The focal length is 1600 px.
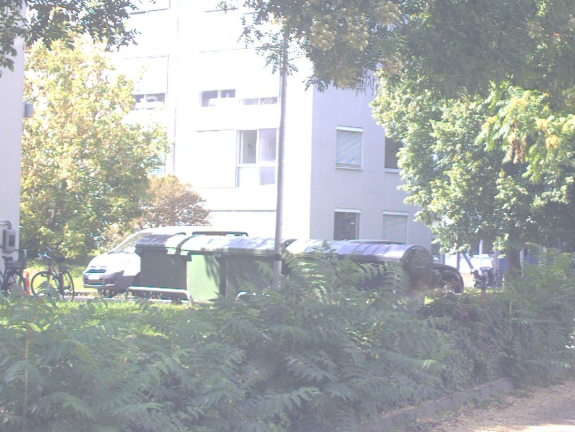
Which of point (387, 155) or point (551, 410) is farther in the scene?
point (387, 155)

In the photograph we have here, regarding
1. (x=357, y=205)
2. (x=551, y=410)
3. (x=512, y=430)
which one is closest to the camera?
(x=512, y=430)

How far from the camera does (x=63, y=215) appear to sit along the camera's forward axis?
51.7m

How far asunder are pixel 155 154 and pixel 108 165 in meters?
1.71

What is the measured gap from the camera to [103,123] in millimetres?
48948

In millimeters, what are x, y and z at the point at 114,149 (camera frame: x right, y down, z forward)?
(-5265, -2026, 48956)

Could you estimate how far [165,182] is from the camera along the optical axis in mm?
58715

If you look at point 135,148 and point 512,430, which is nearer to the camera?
point 512,430

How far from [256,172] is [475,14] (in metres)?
47.7

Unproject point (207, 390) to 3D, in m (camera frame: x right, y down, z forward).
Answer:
(-0.45, 0.97, 8.97)

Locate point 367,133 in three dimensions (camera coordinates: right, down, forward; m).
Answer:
(3.03, -3.12, 60.80)

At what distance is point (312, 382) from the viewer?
34.6ft

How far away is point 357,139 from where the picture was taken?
6033cm

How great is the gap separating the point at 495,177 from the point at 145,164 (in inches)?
451

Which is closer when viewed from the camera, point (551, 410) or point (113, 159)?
point (551, 410)

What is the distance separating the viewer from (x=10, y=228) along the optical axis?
1295 inches

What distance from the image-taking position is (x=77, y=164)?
47886mm

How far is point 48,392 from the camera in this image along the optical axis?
8.06 m

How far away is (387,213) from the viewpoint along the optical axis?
61.4 m

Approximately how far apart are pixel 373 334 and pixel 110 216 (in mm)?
38584

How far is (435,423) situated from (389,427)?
2168mm

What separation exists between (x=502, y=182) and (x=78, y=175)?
42.3ft

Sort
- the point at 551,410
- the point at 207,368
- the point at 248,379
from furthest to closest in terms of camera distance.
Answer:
1. the point at 551,410
2. the point at 248,379
3. the point at 207,368
